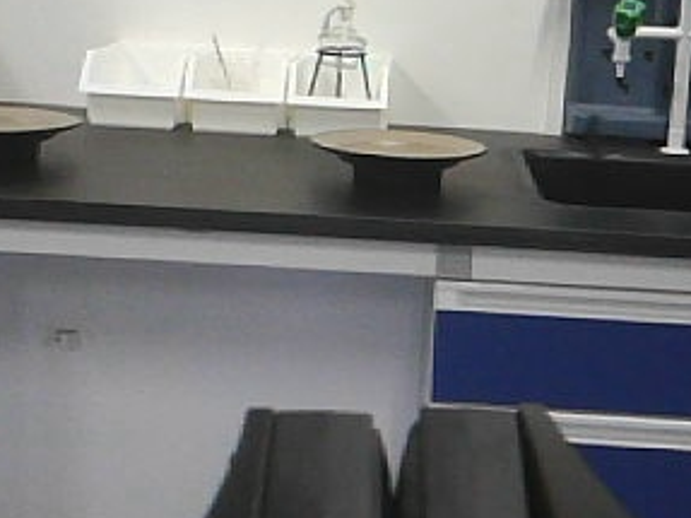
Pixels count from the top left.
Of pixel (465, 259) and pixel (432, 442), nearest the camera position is pixel (432, 442).
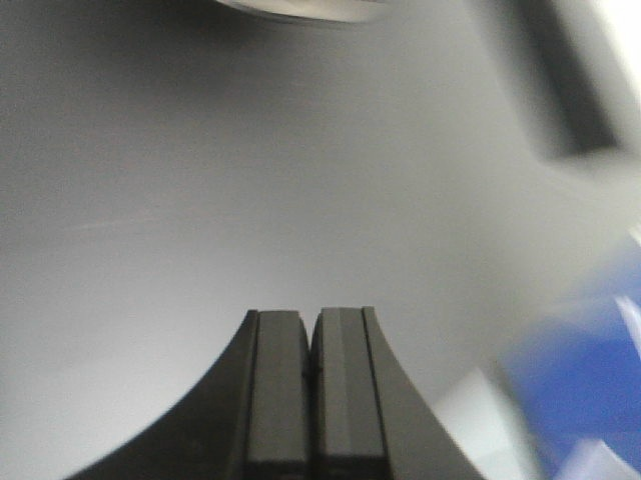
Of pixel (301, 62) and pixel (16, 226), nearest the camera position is pixel (16, 226).
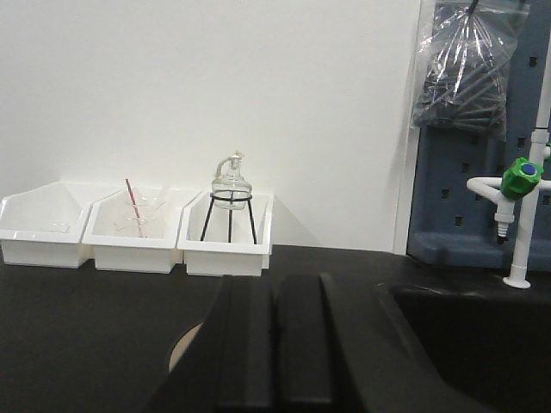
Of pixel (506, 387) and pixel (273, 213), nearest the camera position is pixel (506, 387).
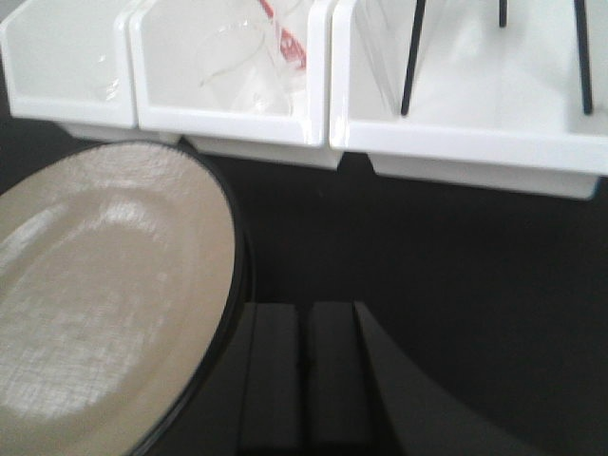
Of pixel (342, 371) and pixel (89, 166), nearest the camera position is pixel (342, 371).
